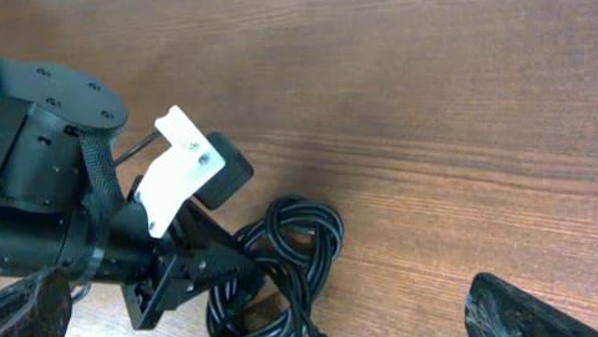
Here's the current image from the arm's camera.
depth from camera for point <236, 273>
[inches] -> I'd estimate 12.5 inches.
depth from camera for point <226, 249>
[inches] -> I'd estimate 11.9 inches.
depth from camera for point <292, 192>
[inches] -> I'd estimate 14.7 inches.
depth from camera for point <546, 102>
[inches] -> I'd estimate 12.3 inches.
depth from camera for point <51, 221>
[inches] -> I'd estimate 8.4 inches.
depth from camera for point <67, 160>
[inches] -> I'd estimate 7.5 inches.
